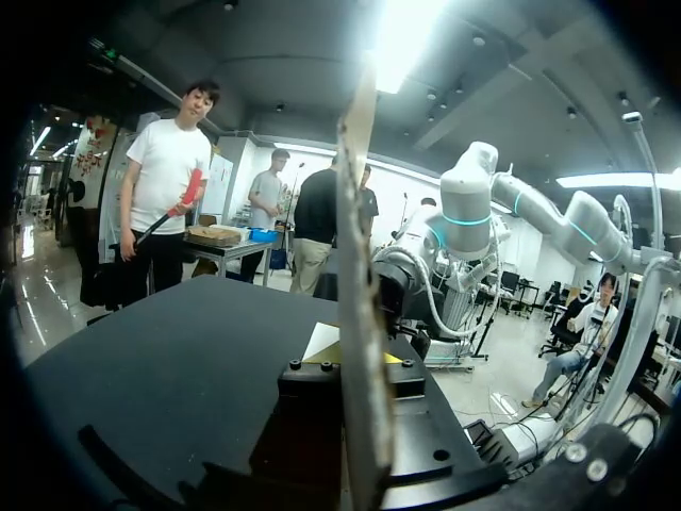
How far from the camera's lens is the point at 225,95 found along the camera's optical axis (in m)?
2.67

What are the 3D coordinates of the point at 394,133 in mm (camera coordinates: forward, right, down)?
(3987, 892, -2652)

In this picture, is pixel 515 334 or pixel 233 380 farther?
pixel 515 334

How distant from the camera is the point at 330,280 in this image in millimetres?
1168

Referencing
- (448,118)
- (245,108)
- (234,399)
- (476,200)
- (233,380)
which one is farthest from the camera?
(245,108)

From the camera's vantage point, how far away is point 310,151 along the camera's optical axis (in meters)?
4.20

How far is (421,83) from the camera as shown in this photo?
2.24 metres

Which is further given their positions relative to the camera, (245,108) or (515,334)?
(245,108)

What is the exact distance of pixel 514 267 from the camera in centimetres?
407.5

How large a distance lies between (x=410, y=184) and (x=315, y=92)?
2.53 metres

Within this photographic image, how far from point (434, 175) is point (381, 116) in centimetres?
166.1

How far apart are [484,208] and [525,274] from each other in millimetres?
5317

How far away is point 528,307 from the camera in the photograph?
3911 mm

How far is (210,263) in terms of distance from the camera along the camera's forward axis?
1763 mm

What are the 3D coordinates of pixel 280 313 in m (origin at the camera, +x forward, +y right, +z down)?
(0.562, -0.185, 0.133)

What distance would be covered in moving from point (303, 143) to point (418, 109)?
235.3 centimetres

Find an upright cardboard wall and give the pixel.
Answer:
(358, 266)

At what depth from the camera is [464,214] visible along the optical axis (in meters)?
0.38
